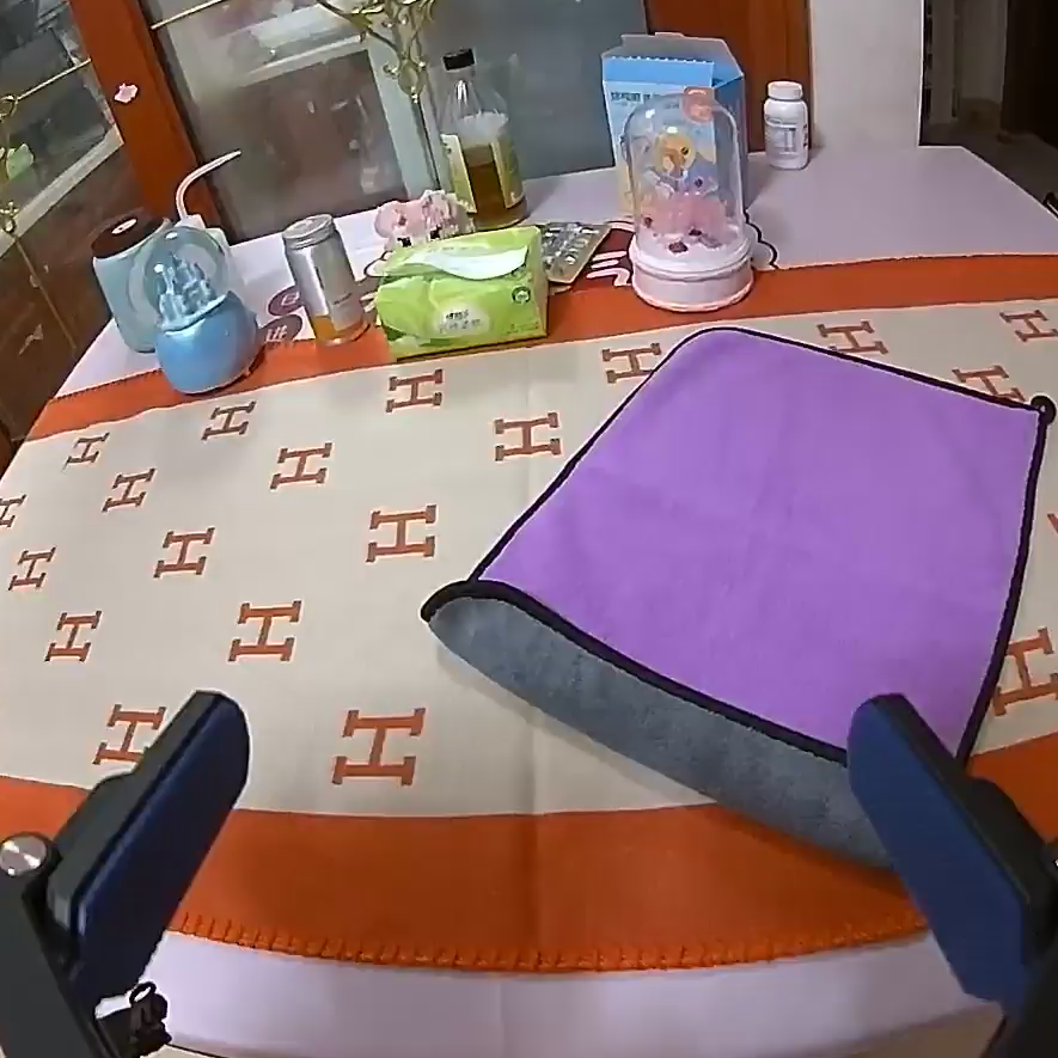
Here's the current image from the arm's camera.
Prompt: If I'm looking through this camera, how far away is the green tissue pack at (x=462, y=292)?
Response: The green tissue pack at (x=462, y=292) sits about 56.3 cm away.

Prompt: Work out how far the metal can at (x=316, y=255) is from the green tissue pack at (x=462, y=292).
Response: Around 14.5 cm, point to point.

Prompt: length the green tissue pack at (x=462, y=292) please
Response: Best guess, 14.1 cm.

